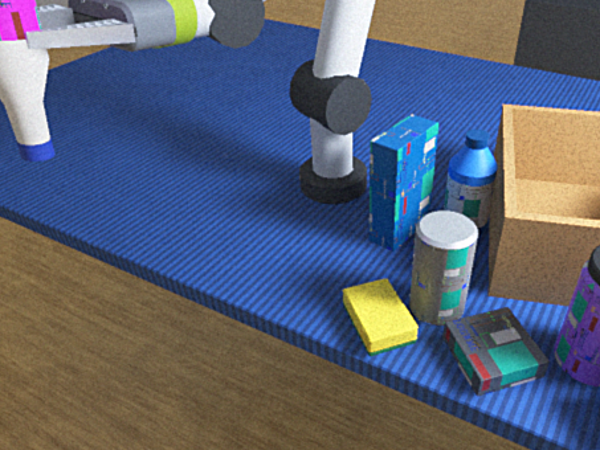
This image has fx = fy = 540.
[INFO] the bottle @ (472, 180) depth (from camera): 68 centimeters
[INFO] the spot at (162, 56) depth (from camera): 138 centimeters
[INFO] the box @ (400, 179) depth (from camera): 66 centimeters
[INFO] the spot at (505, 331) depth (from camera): 55 centimeters
